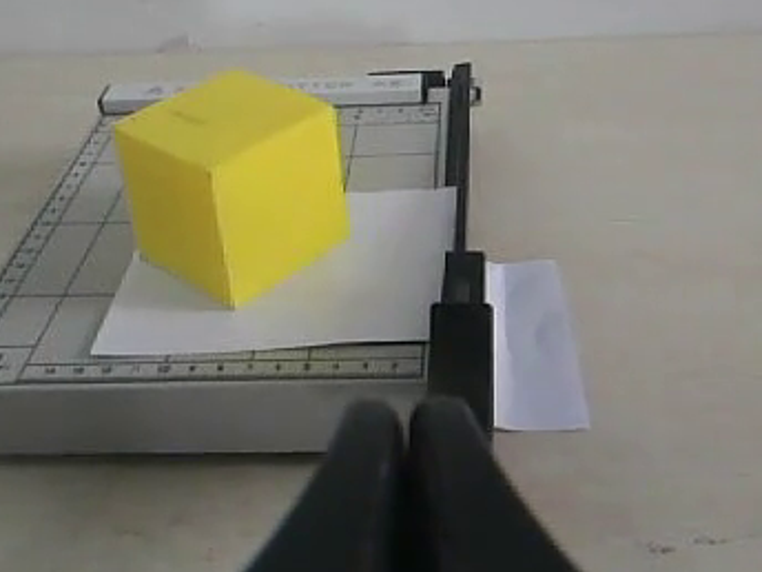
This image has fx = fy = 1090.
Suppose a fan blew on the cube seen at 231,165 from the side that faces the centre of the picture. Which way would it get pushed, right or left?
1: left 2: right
1
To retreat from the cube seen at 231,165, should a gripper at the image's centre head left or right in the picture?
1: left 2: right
2
